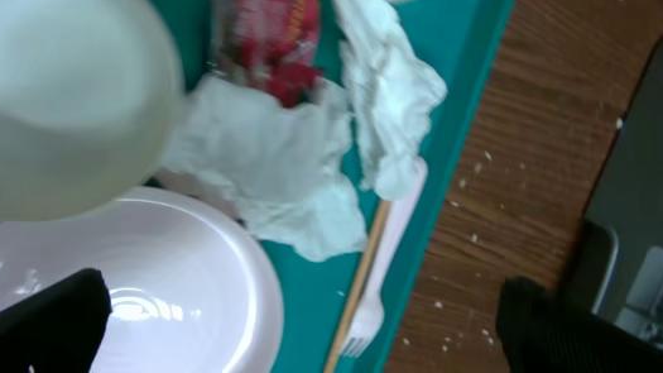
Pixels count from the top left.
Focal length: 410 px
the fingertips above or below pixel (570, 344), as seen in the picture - Above.
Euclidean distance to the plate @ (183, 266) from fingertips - 6.9 inches.
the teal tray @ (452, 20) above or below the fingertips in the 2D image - Above.
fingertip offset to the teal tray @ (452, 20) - Right 3.8 inches, then up 1.1 inches, then forward 8.1 inches.
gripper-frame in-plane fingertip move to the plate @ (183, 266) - Left 2.9 inches, then down 4.0 inches.
